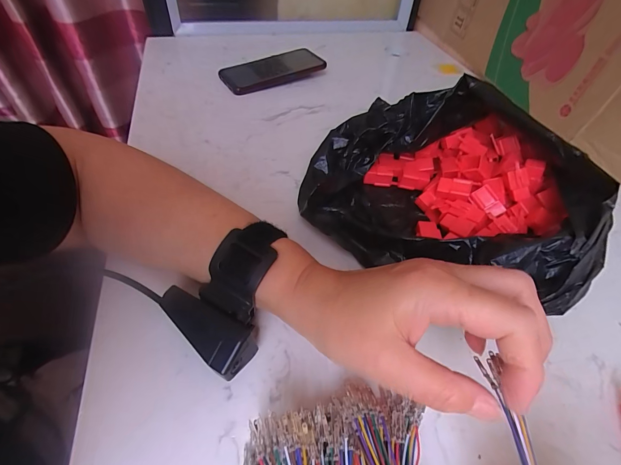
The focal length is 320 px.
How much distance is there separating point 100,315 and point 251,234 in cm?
12.8

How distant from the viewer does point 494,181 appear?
315 mm

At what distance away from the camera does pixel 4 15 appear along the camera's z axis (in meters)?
0.602

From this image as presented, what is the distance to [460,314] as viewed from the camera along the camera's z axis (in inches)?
5.75

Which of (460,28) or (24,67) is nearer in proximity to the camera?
(460,28)

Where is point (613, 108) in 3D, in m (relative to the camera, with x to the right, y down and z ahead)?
(0.359, -0.147, 0.375)

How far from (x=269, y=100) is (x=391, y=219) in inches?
10.22

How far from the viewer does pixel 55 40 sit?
25.11 inches

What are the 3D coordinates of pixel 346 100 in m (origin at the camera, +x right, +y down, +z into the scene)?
(0.054, -0.200, 0.477)

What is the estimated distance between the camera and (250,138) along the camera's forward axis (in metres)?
0.390

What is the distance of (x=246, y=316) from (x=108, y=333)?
0.104 metres

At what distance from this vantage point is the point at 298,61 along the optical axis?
0.495 m

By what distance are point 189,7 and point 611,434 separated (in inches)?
29.07

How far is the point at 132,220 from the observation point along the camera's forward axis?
22.5cm

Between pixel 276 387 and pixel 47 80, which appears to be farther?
pixel 47 80

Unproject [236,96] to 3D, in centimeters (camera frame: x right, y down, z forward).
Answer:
(-10.6, -19.4, 45.1)

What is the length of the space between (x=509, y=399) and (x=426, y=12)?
0.819 m

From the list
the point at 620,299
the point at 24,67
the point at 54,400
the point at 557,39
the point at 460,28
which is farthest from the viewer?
the point at 24,67

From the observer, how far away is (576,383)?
22.4 centimetres

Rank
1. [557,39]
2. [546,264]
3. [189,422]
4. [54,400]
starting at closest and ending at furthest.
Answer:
[189,422]
[546,264]
[54,400]
[557,39]

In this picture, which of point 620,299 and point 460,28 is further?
point 460,28

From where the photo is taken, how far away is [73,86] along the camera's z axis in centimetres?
71.2

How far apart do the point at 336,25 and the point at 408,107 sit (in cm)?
41.3
